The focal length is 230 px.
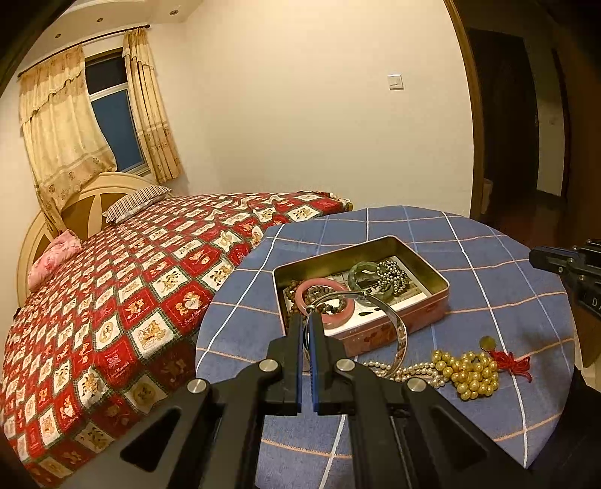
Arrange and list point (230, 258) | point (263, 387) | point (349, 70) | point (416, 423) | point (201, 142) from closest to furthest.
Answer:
point (416, 423) < point (263, 387) < point (230, 258) < point (349, 70) < point (201, 142)

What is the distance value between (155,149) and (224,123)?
740 millimetres

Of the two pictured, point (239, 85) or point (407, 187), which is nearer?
point (407, 187)

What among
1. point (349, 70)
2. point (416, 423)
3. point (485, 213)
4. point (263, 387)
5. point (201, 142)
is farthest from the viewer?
point (201, 142)

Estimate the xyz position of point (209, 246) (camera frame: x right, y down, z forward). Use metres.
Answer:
(-0.232, -0.032, 0.543)

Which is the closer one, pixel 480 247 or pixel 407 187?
pixel 480 247

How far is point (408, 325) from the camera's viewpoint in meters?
0.236

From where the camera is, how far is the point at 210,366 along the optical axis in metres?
0.248

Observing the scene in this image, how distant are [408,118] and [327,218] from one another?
1.093 m

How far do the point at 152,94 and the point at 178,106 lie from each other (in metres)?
0.377

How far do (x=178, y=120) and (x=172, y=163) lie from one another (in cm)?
52.8

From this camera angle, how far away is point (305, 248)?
453 mm

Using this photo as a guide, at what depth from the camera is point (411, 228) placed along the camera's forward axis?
0.450m

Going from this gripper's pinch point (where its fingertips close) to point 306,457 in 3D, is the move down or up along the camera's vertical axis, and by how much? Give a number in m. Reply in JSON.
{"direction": "down", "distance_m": 0.134}

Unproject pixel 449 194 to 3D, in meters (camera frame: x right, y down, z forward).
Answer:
(0.919, -0.404, 1.201)

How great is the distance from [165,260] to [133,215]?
4.567ft

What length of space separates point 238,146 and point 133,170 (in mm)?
1096

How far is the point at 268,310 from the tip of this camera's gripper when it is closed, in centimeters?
20.8

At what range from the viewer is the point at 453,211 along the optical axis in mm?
1239

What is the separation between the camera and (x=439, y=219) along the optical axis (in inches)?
17.49

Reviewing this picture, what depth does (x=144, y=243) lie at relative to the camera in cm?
76.4

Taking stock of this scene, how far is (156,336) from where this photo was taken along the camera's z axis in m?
0.335

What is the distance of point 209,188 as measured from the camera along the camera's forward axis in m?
2.430

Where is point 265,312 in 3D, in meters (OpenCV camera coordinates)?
(-0.054, 0.077, 0.326)

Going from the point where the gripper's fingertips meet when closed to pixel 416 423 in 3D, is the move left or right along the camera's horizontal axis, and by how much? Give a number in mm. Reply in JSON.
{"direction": "right", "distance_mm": 31}

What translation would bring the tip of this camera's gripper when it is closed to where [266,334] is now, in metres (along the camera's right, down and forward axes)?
(-0.047, 0.064, 0.158)
